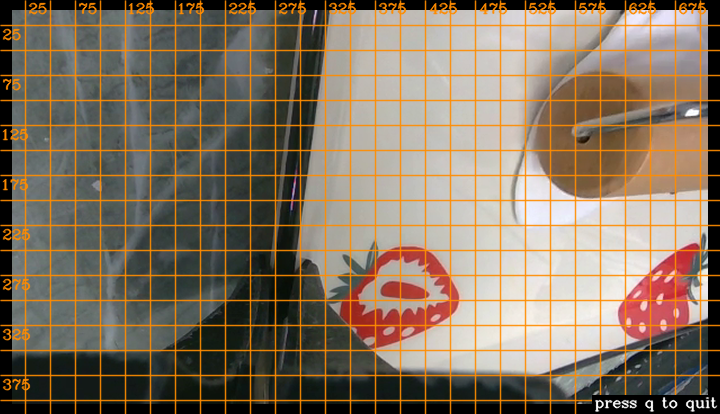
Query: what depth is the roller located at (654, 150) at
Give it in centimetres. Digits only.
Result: 15.6
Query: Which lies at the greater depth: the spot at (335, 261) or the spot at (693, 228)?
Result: spot at (693, 228)
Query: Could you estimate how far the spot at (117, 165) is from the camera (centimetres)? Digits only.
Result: 11.5
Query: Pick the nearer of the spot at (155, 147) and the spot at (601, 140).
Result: spot at (155, 147)
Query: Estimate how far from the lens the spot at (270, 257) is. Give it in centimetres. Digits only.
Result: 15.2
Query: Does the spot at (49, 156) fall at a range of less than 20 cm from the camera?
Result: yep
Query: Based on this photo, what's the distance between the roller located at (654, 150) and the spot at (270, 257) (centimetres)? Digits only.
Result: 12.1
